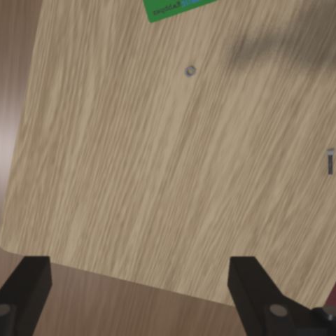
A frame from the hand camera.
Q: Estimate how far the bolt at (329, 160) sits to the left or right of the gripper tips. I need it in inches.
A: 8.8 inches to the right, roughly.
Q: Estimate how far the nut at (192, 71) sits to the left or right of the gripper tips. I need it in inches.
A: 2.3 inches to the right, roughly.
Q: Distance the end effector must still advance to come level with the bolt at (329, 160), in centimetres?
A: That'd be 26.5 centimetres.
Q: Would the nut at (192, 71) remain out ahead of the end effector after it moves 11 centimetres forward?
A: Yes
